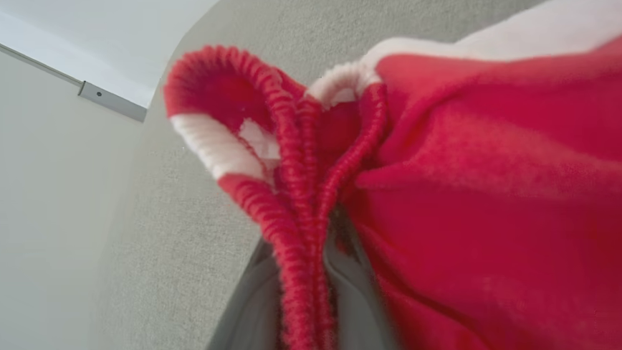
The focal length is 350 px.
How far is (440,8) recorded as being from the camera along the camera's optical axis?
16.7cm

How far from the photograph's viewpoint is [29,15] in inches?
28.99

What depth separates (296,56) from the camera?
0.262 meters

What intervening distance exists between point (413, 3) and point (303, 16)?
124 mm

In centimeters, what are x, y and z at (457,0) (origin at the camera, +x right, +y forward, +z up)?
(6.6, 16.0, 7.9)

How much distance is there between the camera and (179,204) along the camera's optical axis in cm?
29.7

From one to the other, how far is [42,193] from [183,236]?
0.626 metres

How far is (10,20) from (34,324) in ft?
2.062

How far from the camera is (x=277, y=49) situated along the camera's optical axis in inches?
11.48

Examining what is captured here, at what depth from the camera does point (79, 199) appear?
0.763 m

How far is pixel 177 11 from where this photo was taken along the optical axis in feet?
2.227

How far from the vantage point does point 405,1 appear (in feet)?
0.623

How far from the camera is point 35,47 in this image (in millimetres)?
770

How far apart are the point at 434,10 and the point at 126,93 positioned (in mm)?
980

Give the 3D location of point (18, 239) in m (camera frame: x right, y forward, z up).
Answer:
(-0.584, 0.690, -0.128)

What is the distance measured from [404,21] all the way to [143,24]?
69.8cm

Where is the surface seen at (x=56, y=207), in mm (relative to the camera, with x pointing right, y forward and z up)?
(-533, 735, -69)
